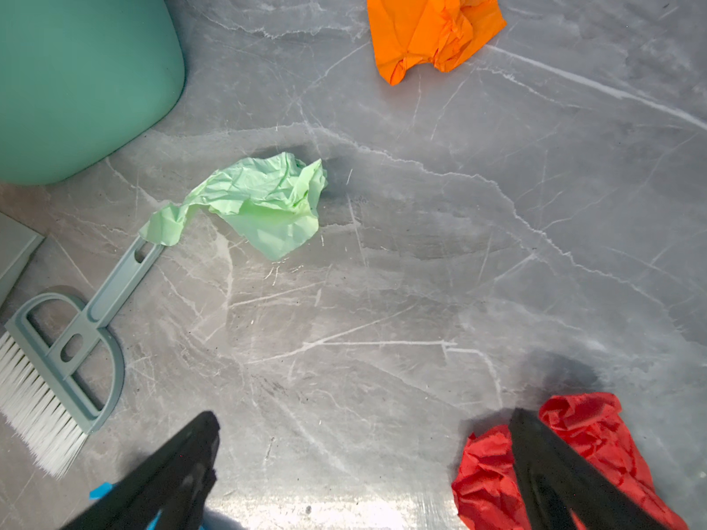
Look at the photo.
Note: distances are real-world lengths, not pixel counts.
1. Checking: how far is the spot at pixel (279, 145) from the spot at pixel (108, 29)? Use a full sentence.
The spot at pixel (108, 29) lies at a distance from the spot at pixel (279, 145) of about 11.5 cm.
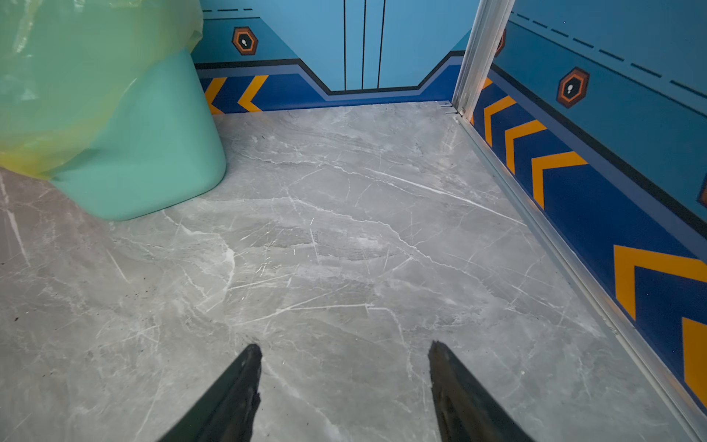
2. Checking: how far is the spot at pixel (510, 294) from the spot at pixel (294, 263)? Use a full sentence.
The spot at pixel (294, 263) lies at a distance from the spot at pixel (510, 294) of about 23.6 cm.
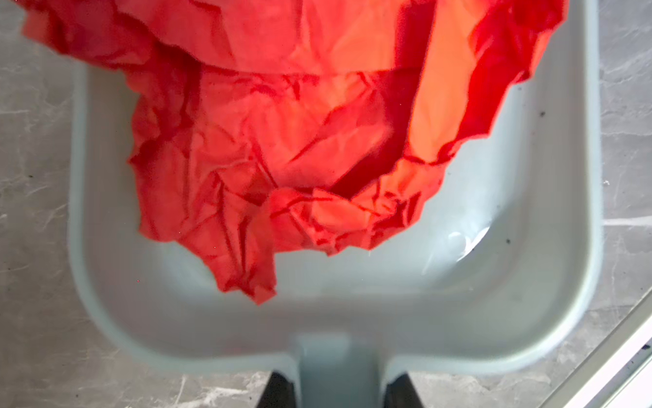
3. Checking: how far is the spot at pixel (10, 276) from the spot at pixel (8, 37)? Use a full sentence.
The spot at pixel (8, 37) lies at a distance from the spot at pixel (10, 276) of about 15.5 cm.
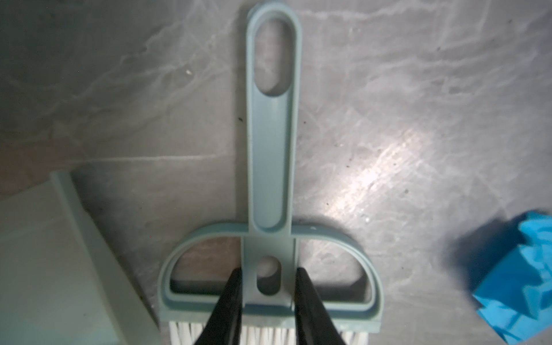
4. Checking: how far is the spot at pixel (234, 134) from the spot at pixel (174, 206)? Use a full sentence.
The spot at pixel (174, 206) lies at a distance from the spot at pixel (234, 134) of about 4.2 cm.
